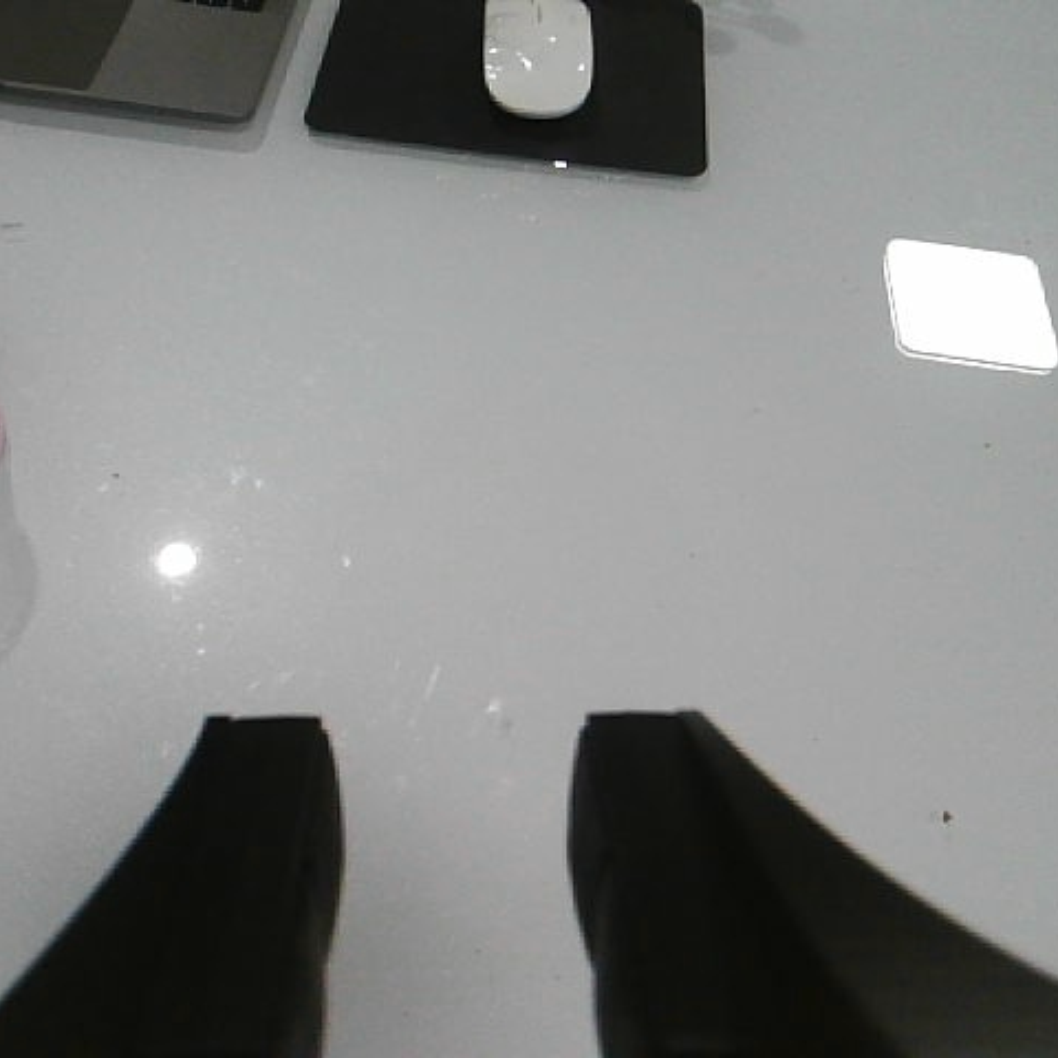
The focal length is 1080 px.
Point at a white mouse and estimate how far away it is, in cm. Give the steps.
Location: (536, 38)
Edge pixels: (486, 59), (591, 59)
Apparent span = 591 − 486 = 105 px
Physical span ≈ 5.5 cm
Distance from the camera = focal length × physical span ÷ apparent span = 1080 × 5.5 ÷ 105 = 56.6 cm
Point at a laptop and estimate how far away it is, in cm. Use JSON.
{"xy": [179, 56], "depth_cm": 57.7}
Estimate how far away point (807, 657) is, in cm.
40.2
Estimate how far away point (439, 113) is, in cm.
57.5
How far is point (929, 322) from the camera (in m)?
0.506
